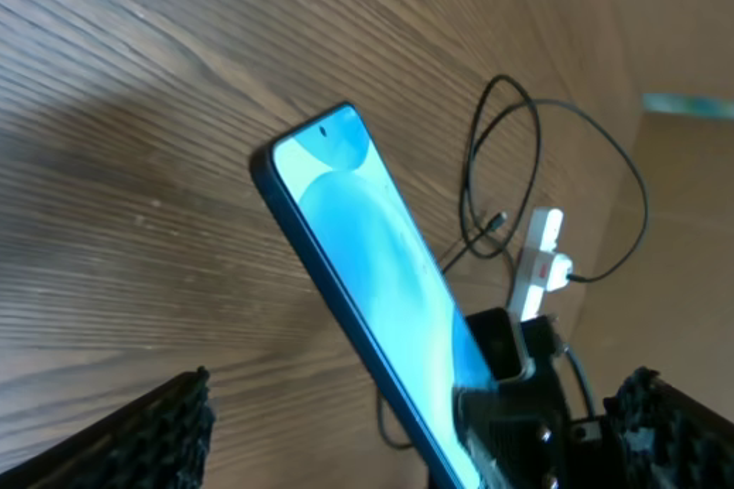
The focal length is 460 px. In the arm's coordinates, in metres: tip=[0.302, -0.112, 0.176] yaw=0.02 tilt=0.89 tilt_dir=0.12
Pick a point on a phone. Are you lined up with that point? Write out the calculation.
Phone: pixel (323, 180)
Spot straight below the gripper: (73, 210)
Offset right in the picture ≈ 0.032 m
Offset up in the picture ≈ 0.030 m
Picture right, in the arm's axes = (cos(yaw), sin(yaw)) = (cos(0.02), sin(0.02)) = (1.000, 0.020)
Picture up, in the arm's axes = (-sin(yaw), cos(yaw)) = (-0.020, 1.000)
Move = offset right · picture right + offset up · picture up = 0.032 · (1.000, 0.020) + 0.030 · (-0.020, 1.000) = (0.031, 0.031) m
Target = tip + move = (0.302, -0.112) + (0.031, 0.031) = (0.333, -0.081) m
Length of the move = √(0.031² + 0.031²) = 0.044 m
Lined up (within 0.02 m)? 0.044 ≥ 0.02, so no
